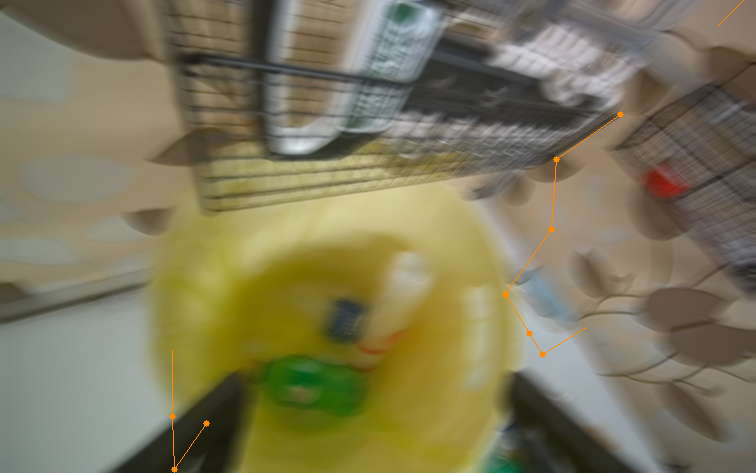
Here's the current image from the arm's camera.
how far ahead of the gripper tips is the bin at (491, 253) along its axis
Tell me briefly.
15.2 cm in the pointing direction.
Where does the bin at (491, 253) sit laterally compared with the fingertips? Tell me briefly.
Around 10.7 cm right.
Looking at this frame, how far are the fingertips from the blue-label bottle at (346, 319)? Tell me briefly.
Estimated at 28.8 cm.
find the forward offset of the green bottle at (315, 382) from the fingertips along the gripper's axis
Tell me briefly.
About 15.2 cm along the axis.
